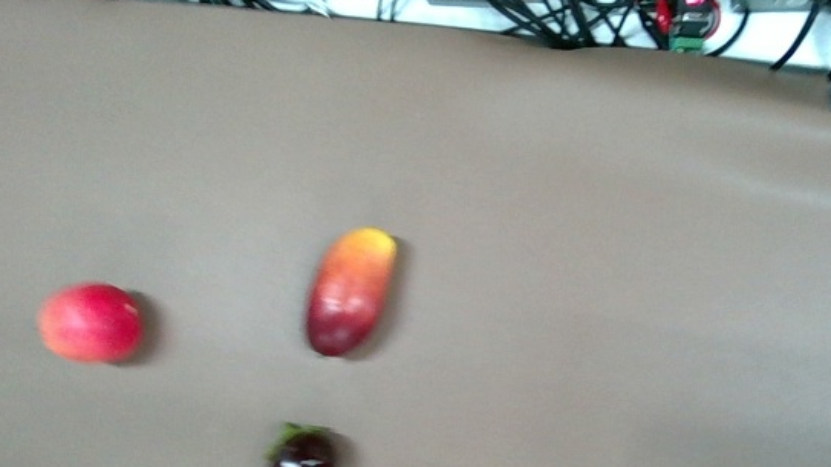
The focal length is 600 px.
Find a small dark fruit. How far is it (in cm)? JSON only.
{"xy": [302, 455], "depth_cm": 50.7}
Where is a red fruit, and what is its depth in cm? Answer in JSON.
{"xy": [87, 320], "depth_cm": 52.1}
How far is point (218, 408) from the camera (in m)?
0.570
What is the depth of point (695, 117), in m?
0.538
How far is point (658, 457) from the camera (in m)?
0.521
